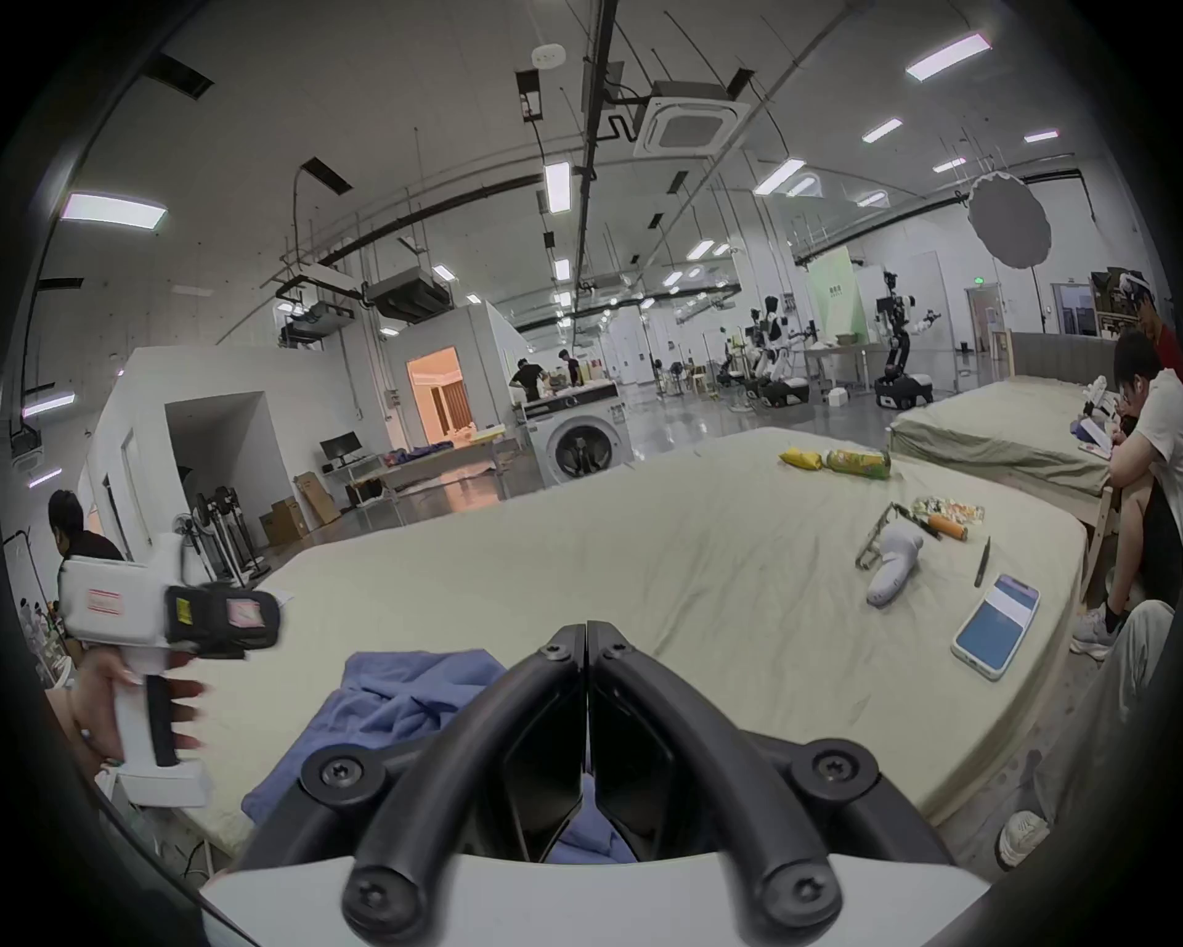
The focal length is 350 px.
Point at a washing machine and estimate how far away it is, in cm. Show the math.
Position in the image: (577, 429)
Edges: (532, 446), (624, 416)
Apparent size = sqrt((624 - 532)^2 + (446 - 416)^2) = 97 px
Real size ≈ 59.4 cm
Distance = focal length * real size / apparent size = 350 * 59.4 / 97 = 214.3 cm
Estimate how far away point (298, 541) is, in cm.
398.4
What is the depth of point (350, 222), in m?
4.367
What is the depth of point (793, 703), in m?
0.250
